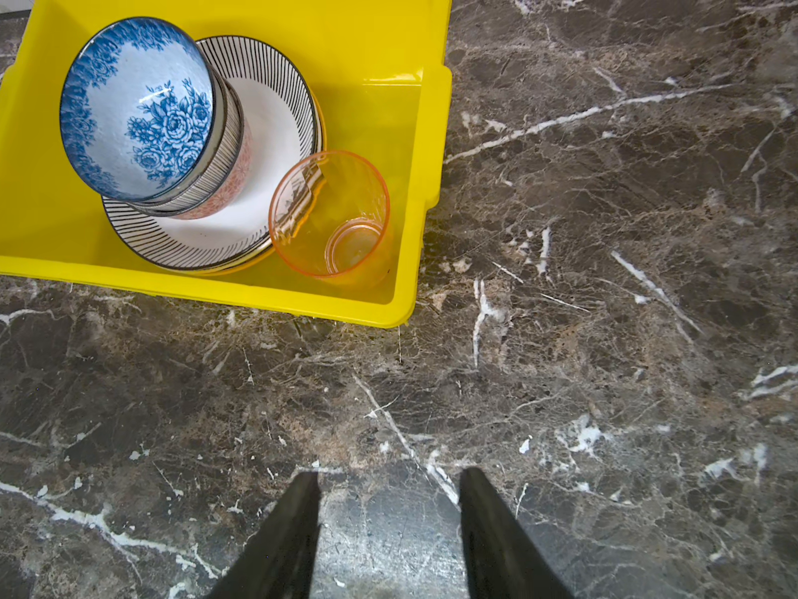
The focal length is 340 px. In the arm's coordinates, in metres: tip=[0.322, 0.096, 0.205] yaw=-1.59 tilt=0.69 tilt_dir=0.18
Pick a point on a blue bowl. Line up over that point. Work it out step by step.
Blue bowl: pixel (138, 84)
Going straight down, the gripper lands at: (423, 411)
Error right in the picture ≈ -0.209 m
Error up in the picture ≈ 0.234 m
Picture right, in the arm's axes = (cos(yaw), sin(yaw)) = (cos(-1.59), sin(-1.59)) = (-0.019, -1.000)
Picture up, in the arm's axes = (-sin(yaw), cos(yaw)) = (1.000, -0.019)
Move = error right × picture right + error up × picture up = -0.209 × (-0.019, -1.000) + 0.234 × (1.000, -0.019) = (0.238, 0.205) m
Target = tip + move = (0.322, 0.096) + (0.238, 0.205) = (0.560, 0.301) m
Distance to move = √(0.238² + 0.205²) = 0.314 m
Lined up before moving (within 0.02 m)? 0.314 ≥ 0.02, so no
